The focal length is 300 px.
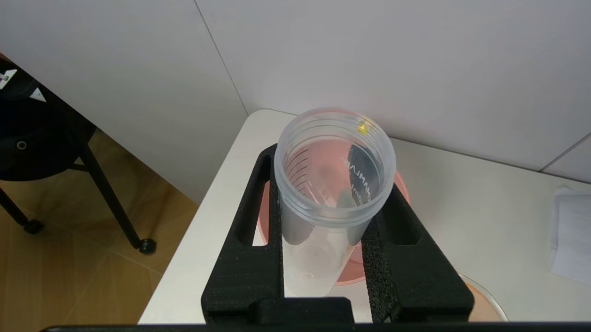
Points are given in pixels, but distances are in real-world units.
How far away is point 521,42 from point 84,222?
5.181ft

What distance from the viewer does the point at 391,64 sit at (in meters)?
0.29

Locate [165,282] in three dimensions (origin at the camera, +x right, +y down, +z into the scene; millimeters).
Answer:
(-158, 147, 367)

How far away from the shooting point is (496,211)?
336 millimetres

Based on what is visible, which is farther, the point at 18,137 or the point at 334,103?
the point at 18,137

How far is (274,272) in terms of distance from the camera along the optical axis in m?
0.07

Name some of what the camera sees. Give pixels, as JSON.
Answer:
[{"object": "pink bowl", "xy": [400, 184]}, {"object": "clear test tube", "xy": [323, 221]}]

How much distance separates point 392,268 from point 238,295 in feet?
0.12

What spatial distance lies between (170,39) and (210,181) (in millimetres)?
523

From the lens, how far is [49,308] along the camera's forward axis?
1.15 m

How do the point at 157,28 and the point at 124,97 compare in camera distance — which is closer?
the point at 157,28

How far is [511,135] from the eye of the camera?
31.7 cm

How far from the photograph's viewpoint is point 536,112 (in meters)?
0.28

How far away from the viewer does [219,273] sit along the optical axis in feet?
0.23

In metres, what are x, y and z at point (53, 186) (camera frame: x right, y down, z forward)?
(-1.159, 0.113, 1.429)

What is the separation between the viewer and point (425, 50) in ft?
0.87

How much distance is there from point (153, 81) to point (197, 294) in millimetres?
325

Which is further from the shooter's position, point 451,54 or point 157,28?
point 157,28
